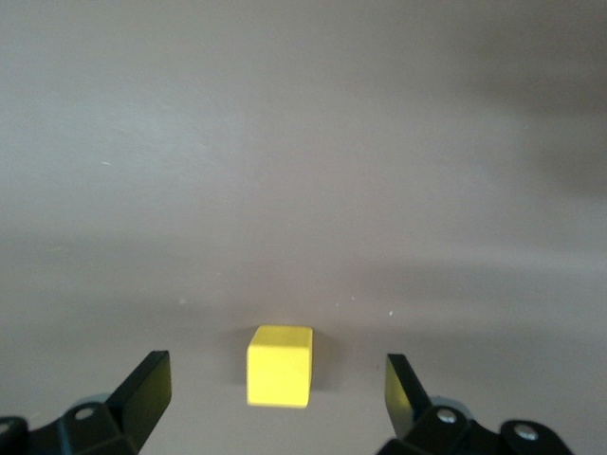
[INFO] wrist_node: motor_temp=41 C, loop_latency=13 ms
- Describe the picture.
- A small yellow block sits on a plain grey surface between two black gripper fingers.
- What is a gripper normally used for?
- A gripper is normally used to grasp and move objects.
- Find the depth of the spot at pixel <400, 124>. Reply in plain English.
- Looking through the camera, the spot at pixel <400, 124> is about 31.2 centimetres away.
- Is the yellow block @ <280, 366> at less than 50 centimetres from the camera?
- Yes.
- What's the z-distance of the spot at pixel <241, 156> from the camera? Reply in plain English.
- The spot at pixel <241, 156> has a depth from the camera of 32.3 centimetres.
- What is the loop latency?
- The loop latency is 13 ms.
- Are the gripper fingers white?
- No, the gripper fingers are black.
